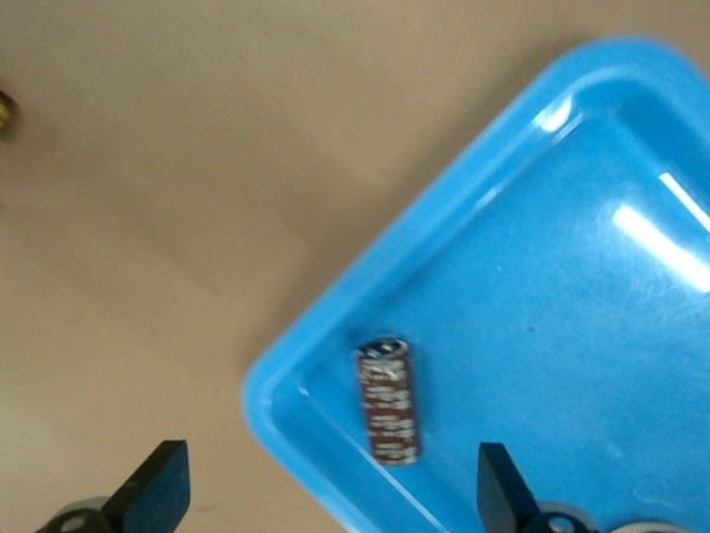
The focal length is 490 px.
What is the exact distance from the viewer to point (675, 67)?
181 mm

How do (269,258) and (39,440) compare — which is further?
(39,440)

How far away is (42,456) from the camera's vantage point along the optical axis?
0.355m

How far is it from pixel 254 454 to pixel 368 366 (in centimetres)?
11.8

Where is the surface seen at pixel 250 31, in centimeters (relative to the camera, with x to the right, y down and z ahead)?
(-5.2, -11.7, 24.7)

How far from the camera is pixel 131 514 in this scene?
115mm

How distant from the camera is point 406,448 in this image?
25.1 cm

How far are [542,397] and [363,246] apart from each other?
0.122 meters

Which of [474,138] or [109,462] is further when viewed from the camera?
[109,462]

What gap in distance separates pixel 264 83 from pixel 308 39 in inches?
1.21

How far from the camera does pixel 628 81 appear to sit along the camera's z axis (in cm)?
19.0

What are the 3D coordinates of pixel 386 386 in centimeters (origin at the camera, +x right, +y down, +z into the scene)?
(1.6, 6.0, 24.4)

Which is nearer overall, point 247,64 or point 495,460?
point 495,460

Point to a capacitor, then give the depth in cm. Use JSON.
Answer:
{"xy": [388, 399], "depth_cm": 24.5}

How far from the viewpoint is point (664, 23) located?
0.205 metres

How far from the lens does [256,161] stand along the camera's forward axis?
0.861 feet

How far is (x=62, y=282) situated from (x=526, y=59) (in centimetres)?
29.7

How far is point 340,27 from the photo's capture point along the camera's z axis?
237mm
